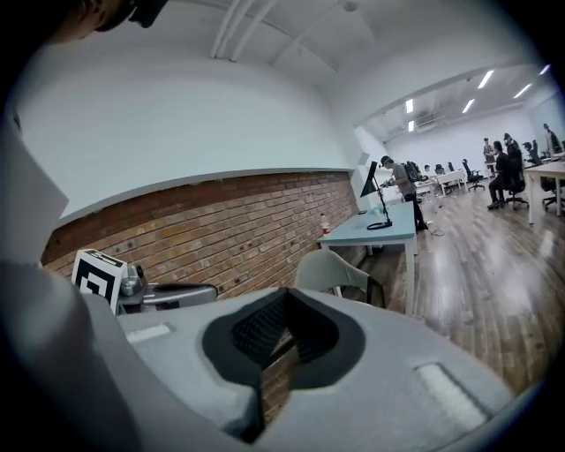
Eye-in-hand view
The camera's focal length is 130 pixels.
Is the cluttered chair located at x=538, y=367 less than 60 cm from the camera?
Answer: Not in this picture
At which pixel can you see a chair, and how far away, in centimetres?
Answer: x=335, y=272, 80.5 cm
I want to know how far pixel x=257, y=204 is from pixel x=252, y=218. Report lengths in centimetres.
Answer: ~11.0 cm
Which is nearer in depth, pixel x=334, y=124 or pixel x=181, y=257?
Answer: Pixel x=181, y=257
